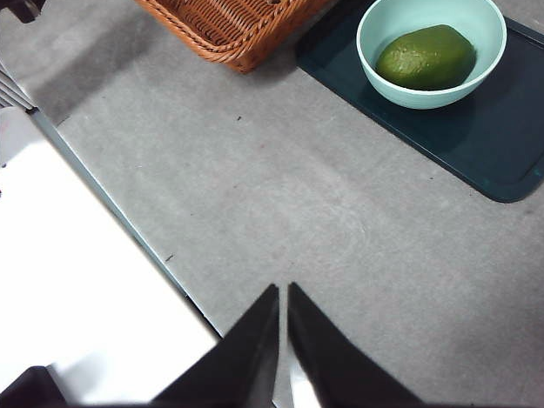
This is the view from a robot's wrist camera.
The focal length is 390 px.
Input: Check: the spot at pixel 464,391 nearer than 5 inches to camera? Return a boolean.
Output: false
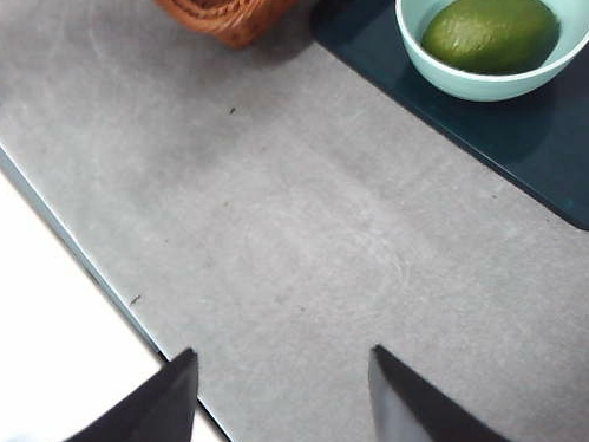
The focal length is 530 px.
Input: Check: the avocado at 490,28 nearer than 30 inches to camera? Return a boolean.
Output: true
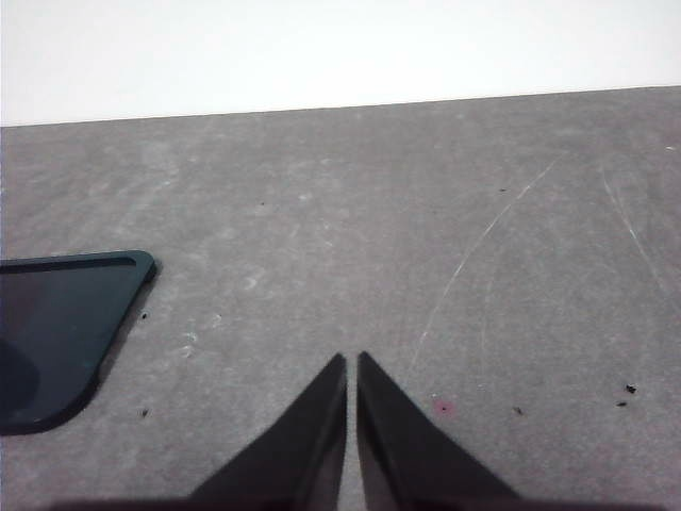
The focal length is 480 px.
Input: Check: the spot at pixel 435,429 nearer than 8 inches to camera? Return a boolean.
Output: true
